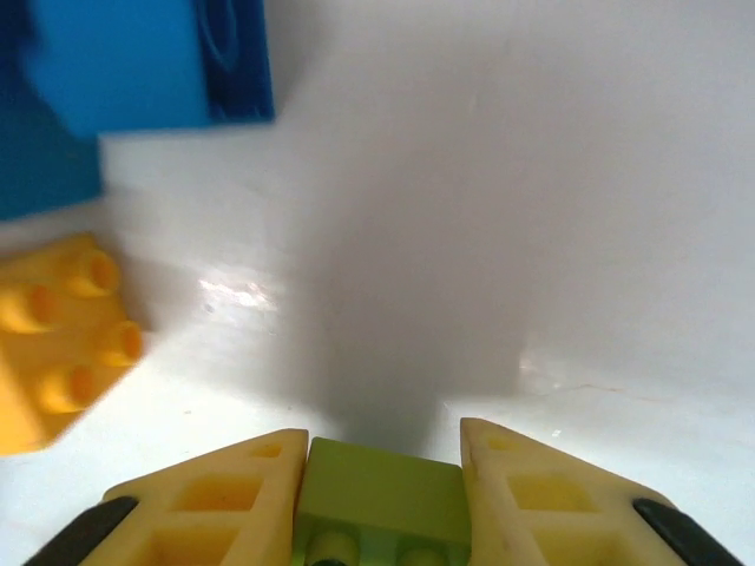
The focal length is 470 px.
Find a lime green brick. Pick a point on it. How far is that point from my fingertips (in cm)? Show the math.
Where the fingertips would meet: at (381, 448), depth ≈ 9.4 cm
Lime green brick: at (380, 495), depth ≈ 7.4 cm
Forward = object depth - fingertip depth = 7.4 - 9.4 = -2.0 cm
Right of the fingertips ≈ -0.1 cm
Down from the fingertips ≈ 0.0 cm
Total distance = sqrt(forward^2 + right^2 + down^2) = sqrt((-2.0)^2 + (-0.1)^2 + 0.0^2) = 2.0 cm
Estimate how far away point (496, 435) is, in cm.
8.5
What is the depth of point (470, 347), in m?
0.101
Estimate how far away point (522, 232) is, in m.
0.091
